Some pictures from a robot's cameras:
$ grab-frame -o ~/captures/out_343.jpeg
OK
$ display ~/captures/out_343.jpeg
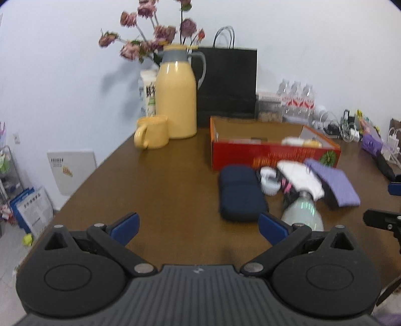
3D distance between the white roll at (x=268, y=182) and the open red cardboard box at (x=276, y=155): 77 mm
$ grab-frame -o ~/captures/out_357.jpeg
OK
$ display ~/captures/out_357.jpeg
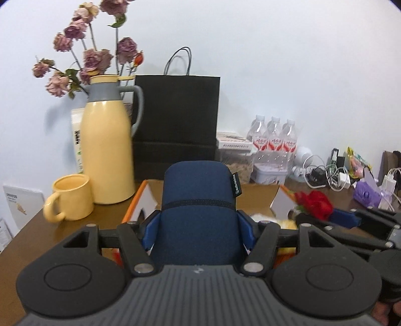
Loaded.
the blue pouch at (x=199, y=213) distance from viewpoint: 130 mm
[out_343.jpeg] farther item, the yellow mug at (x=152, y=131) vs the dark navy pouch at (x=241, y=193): The yellow mug
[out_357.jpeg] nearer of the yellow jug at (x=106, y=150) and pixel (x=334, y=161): The yellow jug at (x=106, y=150)
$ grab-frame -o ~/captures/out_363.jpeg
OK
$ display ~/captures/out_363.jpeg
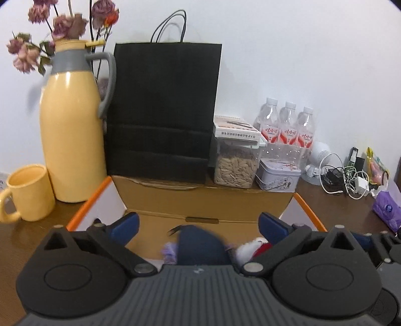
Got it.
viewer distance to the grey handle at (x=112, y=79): 276 mm
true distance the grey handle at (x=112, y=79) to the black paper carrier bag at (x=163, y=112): 147 mm
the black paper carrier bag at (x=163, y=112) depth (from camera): 401 mm
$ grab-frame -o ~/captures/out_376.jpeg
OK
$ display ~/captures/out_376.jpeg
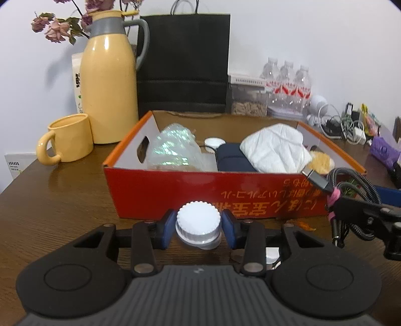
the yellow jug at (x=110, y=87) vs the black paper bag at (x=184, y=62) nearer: The yellow jug
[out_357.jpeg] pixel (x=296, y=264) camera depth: 56 mm
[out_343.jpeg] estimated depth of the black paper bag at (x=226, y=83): 662 mm
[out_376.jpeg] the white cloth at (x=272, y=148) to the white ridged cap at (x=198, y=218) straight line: 155 mm
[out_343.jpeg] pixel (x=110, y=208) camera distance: 296 mm
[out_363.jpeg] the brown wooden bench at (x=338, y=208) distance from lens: 400 mm
